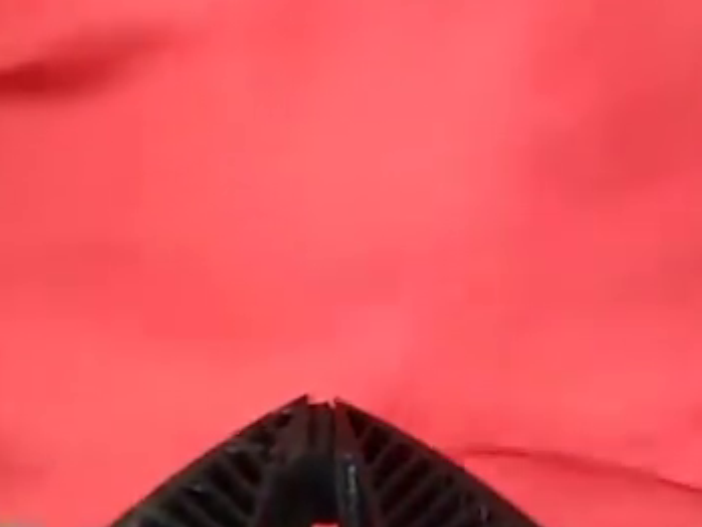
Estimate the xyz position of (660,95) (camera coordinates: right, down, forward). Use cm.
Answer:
(5.7, -3.1, 16.8)

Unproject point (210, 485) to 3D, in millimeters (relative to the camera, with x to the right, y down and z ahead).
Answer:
(-17, 27, 109)

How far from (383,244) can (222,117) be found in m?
0.040

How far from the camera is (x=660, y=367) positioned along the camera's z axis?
184mm

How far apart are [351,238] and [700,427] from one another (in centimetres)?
8.3

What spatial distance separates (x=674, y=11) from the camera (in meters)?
0.162

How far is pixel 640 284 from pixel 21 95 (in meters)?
0.126

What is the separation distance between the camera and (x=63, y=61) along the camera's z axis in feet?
0.574

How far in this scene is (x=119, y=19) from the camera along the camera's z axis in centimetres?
17.0

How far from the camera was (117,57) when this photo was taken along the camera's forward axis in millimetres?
174

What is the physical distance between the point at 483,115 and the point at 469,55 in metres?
0.011

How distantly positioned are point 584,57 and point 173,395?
110mm

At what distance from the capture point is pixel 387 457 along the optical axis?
0.382 ft

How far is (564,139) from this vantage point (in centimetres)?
17.1

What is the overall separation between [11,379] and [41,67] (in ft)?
0.224

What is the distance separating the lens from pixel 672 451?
0.190m

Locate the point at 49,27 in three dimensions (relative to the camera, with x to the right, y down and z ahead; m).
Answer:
(-0.055, -0.043, 0.172)

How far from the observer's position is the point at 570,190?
0.574 ft
